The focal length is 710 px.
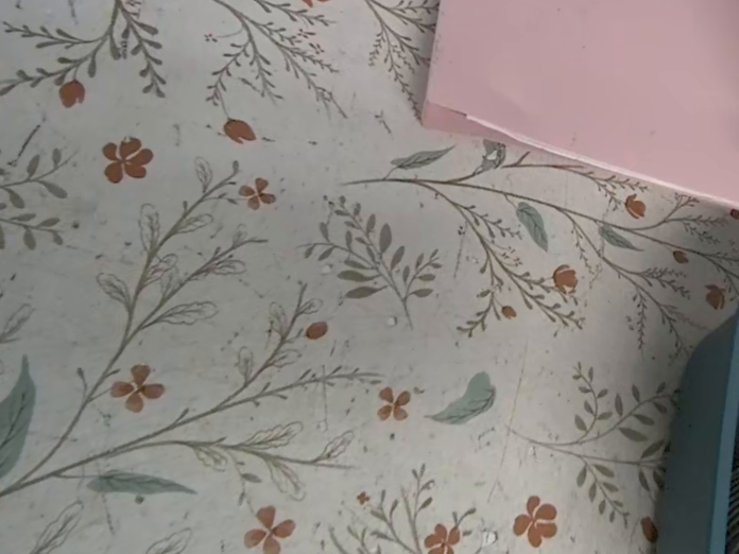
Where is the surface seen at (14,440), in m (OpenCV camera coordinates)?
(-0.101, 0.045, 0.268)

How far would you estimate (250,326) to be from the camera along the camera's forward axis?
28.5 centimetres

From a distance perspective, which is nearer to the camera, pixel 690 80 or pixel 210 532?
pixel 210 532

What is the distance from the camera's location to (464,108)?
305mm

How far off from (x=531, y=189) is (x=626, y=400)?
9.7cm

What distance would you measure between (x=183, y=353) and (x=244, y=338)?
0.02 metres

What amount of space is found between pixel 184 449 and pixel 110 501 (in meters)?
0.02

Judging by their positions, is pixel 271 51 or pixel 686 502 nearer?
pixel 686 502

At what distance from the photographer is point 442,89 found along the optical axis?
305 millimetres

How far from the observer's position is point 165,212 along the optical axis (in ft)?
0.97

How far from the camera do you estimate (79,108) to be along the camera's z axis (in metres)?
0.30

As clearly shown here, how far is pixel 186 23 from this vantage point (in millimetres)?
319

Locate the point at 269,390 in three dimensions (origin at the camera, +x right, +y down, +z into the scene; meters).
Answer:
(-0.030, 0.036, 0.280)

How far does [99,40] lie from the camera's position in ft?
1.03

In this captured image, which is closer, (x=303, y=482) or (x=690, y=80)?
(x=303, y=482)

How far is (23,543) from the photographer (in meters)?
0.26

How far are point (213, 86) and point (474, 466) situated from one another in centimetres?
17.4

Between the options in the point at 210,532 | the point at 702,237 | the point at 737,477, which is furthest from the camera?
the point at 702,237

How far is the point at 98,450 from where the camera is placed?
0.27 metres

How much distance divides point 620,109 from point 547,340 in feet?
0.37

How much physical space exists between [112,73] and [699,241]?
25.8 centimetres

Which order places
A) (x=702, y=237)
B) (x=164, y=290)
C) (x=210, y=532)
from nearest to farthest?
1. (x=210, y=532)
2. (x=164, y=290)
3. (x=702, y=237)

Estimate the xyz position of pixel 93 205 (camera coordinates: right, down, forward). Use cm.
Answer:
(-9.1, -2.6, 29.3)
